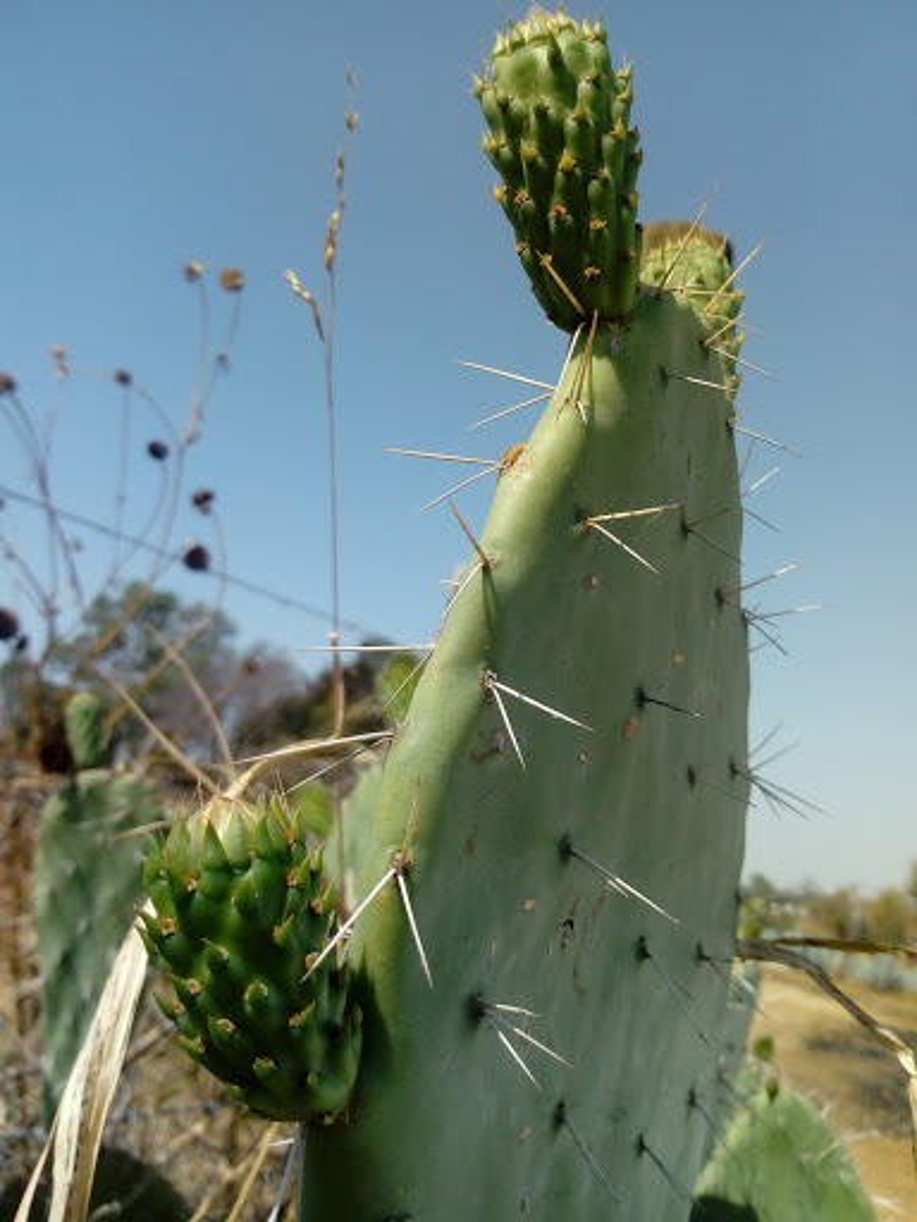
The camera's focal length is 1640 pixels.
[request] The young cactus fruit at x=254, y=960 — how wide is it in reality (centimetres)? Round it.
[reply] 3cm
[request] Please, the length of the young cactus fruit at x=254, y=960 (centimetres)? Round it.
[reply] 6cm
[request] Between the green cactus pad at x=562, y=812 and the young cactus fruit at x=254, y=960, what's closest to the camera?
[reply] the young cactus fruit
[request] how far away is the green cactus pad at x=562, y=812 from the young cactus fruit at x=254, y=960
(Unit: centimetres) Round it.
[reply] 9cm
